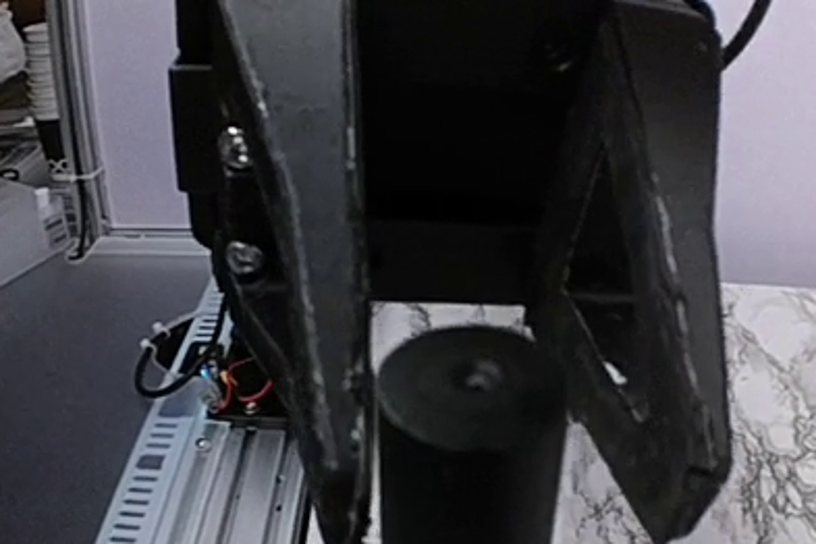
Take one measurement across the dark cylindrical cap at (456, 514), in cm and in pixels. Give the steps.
True size ≈ 1.3 cm
Edges: (383, 517), (553, 511)
Size in the image = sqrt((553 - 383)^2 + (517 - 511)^2) = 170 px
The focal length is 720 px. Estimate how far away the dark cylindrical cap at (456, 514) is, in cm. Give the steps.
Distance from the camera = focal length * true size / size in the image = 720 * 1.3 / 170 = 5.5 cm
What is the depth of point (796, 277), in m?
0.83
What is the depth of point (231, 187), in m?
0.12
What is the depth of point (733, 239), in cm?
80.0
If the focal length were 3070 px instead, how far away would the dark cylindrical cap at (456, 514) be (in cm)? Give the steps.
Distance from the camera = focal length * true size / size in the image = 3070 * 1.3 / 170 = 23.5 cm
